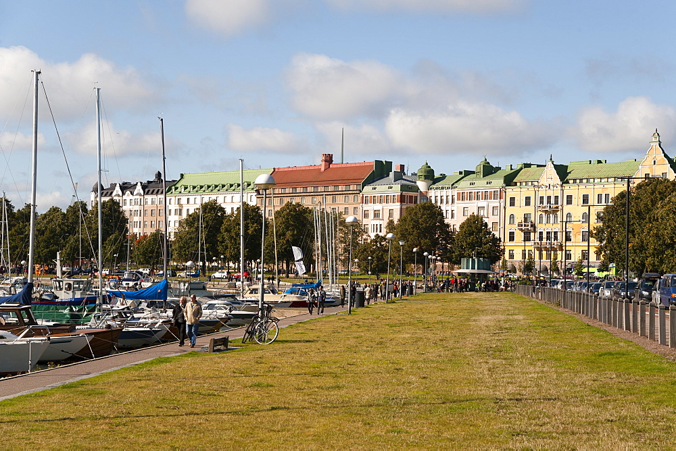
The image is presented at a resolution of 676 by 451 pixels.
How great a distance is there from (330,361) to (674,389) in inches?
357

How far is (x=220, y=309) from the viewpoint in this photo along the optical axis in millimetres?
48312

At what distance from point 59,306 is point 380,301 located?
25.1m

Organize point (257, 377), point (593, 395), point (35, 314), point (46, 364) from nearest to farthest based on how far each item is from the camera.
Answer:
point (593, 395) < point (257, 377) < point (46, 364) < point (35, 314)

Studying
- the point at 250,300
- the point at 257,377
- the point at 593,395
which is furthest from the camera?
the point at 250,300

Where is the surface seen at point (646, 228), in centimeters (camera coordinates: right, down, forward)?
(2606, 26, 7375)

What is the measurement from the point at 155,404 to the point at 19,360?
13.0 metres

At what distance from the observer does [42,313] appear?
46.8 m

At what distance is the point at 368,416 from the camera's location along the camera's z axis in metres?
14.5

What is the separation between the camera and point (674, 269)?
66.6 meters

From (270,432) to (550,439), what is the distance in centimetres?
415

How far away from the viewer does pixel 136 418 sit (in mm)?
14523

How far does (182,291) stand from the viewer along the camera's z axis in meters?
73.5

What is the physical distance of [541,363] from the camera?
834 inches

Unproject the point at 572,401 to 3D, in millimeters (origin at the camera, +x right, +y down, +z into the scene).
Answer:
(4187, 3139, 15562)

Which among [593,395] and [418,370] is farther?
[418,370]

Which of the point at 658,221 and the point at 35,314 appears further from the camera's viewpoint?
the point at 658,221

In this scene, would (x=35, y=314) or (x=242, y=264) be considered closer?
(x=35, y=314)

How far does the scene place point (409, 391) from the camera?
56.4 ft

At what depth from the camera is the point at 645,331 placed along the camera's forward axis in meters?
29.5

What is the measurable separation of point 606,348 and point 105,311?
31224mm

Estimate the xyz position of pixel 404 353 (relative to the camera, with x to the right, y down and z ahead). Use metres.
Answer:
(1.86, 3.57, 24.34)

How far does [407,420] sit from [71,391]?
741 centimetres
